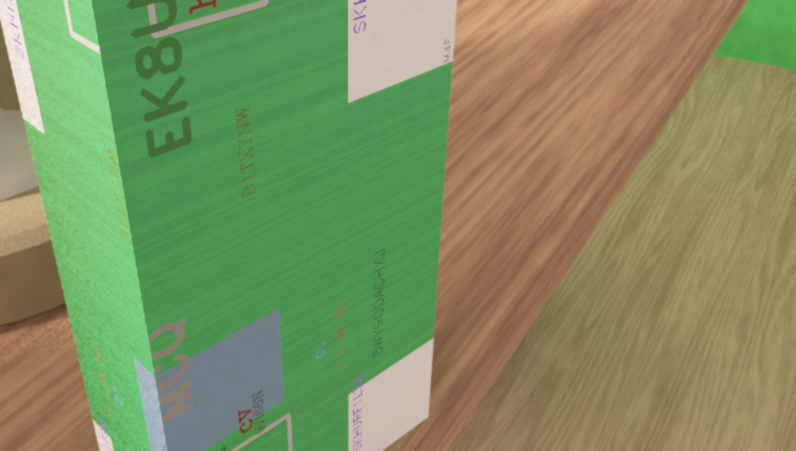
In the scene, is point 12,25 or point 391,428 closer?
point 12,25

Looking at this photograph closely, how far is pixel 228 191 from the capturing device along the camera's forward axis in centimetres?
17.7

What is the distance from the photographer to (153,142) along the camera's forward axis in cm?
15.9

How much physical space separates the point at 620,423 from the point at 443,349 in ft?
4.273

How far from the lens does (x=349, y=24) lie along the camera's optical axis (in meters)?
0.181

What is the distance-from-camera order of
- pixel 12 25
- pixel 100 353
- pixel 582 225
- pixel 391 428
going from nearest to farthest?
pixel 12 25, pixel 100 353, pixel 391 428, pixel 582 225

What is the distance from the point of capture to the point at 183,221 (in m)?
0.171

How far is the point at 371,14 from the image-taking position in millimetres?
185

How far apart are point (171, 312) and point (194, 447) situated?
1.59 inches

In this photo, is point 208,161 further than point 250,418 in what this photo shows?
No

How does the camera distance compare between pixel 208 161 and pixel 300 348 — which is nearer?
pixel 208 161

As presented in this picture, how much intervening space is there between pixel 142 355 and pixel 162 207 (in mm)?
36

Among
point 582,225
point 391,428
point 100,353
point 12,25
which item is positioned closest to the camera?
point 12,25

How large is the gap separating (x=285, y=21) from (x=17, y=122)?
171mm

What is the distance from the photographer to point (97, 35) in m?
0.142

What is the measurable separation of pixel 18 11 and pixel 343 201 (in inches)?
3.06

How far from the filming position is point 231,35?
0.528ft

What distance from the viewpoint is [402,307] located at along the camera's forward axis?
0.788 ft

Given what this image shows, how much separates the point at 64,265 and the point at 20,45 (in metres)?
0.053

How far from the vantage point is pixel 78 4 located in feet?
0.468

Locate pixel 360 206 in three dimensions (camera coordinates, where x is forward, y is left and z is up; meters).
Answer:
(0.209, 0.009, 0.005)

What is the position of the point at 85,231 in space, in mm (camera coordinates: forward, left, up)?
(180, 63, -1)

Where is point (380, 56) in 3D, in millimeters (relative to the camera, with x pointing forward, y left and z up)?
(192, 4, 36)
